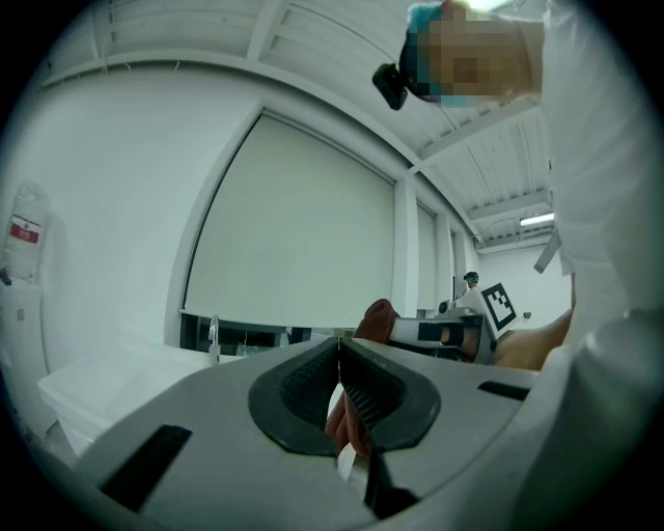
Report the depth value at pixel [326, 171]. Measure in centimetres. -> 119.2 centimetres
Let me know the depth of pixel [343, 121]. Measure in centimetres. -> 113.0 centimetres
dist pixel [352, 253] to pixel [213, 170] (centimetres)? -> 106.8 centimetres
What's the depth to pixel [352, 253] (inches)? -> 48.0 inches
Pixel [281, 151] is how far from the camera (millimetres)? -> 1007 millimetres
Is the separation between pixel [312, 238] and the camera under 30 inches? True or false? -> False
